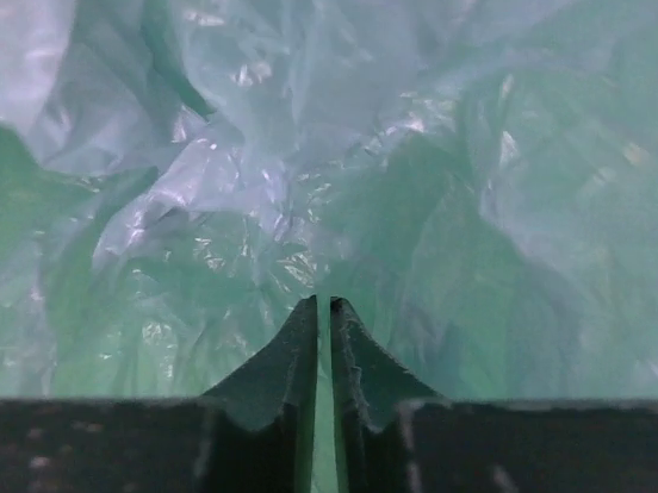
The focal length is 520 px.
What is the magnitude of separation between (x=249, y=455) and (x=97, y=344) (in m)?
0.15

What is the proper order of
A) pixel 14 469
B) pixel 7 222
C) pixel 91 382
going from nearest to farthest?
pixel 14 469
pixel 91 382
pixel 7 222

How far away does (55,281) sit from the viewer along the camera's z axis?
0.601ft

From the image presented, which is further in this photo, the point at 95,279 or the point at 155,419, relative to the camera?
the point at 95,279

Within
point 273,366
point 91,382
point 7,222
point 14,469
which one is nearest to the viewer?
point 14,469

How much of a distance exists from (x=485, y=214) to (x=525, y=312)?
3.6 cm

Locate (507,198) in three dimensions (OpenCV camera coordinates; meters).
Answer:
(0.063, -0.017, 0.182)

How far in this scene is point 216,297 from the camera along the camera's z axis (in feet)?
0.57

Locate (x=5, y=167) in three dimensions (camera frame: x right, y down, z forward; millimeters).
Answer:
(-122, -30, 194)

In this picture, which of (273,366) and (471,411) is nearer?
(471,411)

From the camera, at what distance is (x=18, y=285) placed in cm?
18.5

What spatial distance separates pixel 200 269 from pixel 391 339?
69 mm

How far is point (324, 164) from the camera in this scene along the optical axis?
0.18 metres

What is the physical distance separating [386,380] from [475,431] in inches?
2.19

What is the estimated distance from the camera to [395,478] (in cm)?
3.7

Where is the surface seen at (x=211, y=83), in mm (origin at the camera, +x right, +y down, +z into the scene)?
(-39, -54, 172)

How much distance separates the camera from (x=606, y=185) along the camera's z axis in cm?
18.6

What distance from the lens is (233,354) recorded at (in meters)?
0.17

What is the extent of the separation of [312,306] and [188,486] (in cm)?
10.4

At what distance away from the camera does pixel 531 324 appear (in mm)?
176

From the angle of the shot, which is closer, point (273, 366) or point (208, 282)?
point (273, 366)

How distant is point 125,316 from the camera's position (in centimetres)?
17.6

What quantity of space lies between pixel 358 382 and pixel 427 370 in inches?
3.50
